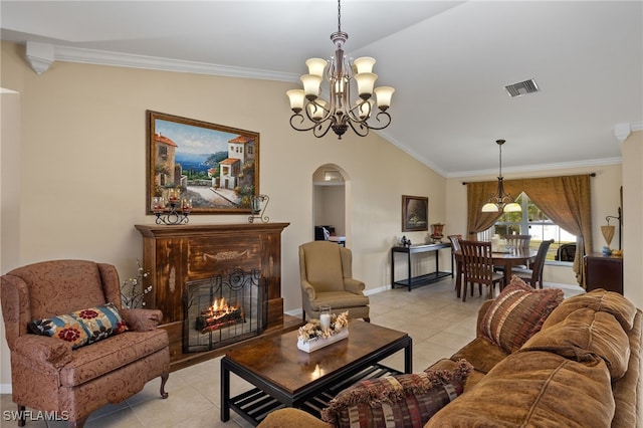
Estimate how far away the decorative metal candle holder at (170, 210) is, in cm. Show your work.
Edges: (154, 210), (190, 210)
Physical size: about 36.6 cm
Apparent size = 190 - 154 = 36 px
Focal length: about 330 px
Distance = focal length * physical size / apparent size = 330 * 36.6 / 36 = 335.5 cm
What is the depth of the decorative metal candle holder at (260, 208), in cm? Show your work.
Edges: (261, 194), (261, 222)
Physical size: about 34.6 cm
Apparent size = 222 - 194 = 28 px
Distance = focal length * physical size / apparent size = 330 * 34.6 / 28 = 407.8 cm
